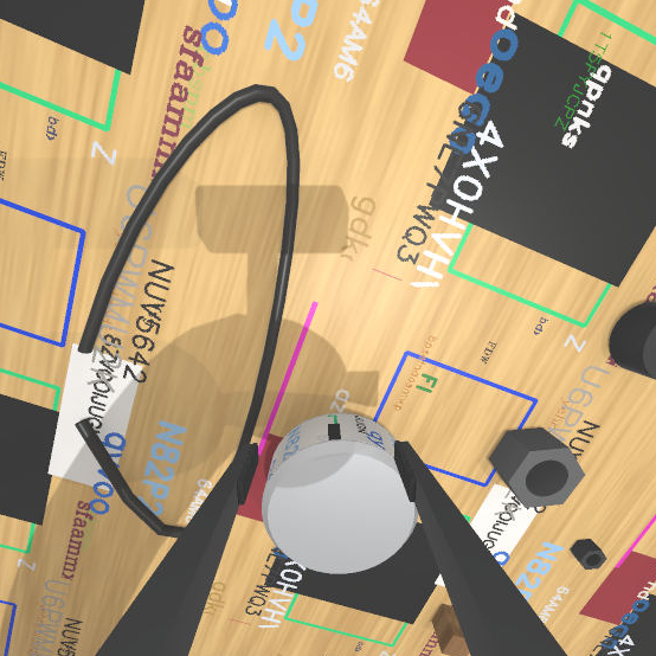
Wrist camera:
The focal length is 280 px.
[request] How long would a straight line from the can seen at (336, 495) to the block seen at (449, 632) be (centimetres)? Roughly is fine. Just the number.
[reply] 16
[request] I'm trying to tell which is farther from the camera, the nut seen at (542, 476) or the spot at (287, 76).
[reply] nut seen at (542, 476)
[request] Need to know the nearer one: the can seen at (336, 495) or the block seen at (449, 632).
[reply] can
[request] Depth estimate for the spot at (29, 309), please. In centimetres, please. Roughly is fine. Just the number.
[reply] 15
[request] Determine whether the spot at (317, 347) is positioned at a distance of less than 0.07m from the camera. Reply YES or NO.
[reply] NO.
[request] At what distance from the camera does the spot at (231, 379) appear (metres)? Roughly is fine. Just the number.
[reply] 0.17
